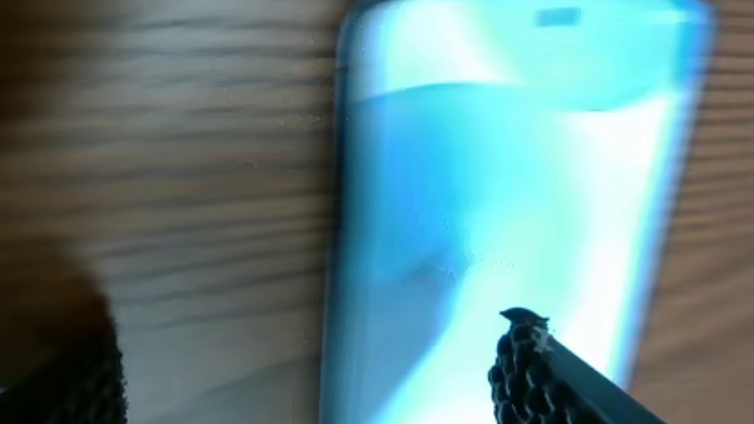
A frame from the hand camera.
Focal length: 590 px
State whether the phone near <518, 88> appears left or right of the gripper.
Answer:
Right.
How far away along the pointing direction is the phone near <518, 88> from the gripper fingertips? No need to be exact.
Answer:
About 3 cm.
